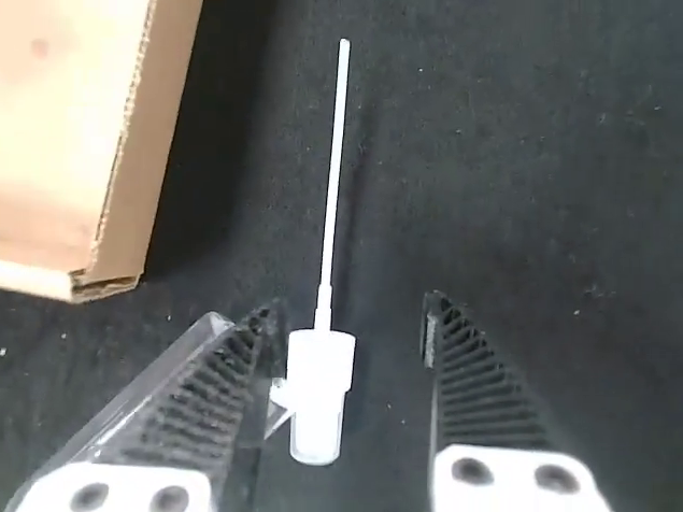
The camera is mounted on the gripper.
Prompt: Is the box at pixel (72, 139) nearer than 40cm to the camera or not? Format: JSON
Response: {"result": true}

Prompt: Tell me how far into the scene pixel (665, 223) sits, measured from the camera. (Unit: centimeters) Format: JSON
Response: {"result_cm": 18.5}

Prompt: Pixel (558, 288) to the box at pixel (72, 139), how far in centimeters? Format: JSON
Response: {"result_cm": 18.7}

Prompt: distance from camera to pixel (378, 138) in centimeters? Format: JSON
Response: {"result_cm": 18.2}

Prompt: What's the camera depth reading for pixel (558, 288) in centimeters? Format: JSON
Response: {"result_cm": 18.4}

